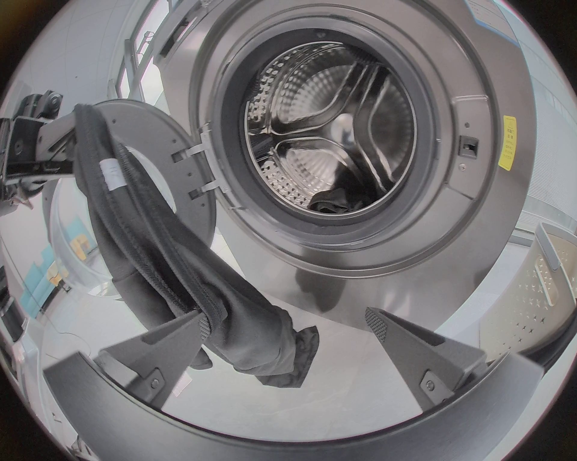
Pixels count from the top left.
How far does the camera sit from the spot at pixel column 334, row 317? approx. 38.7 centimeters
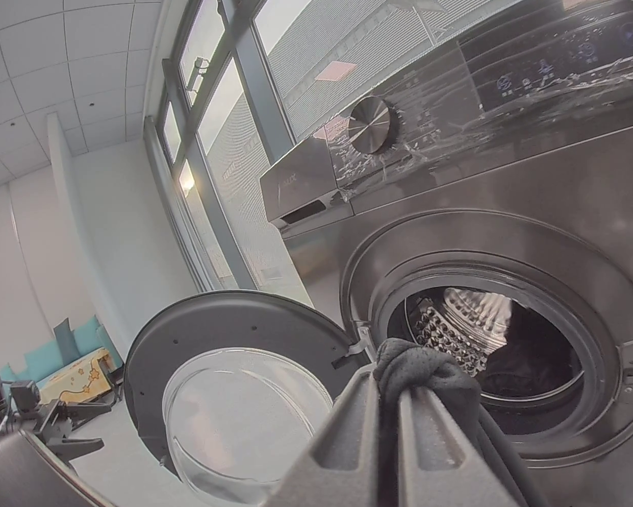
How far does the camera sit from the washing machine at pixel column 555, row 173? approx. 14.2 centimeters
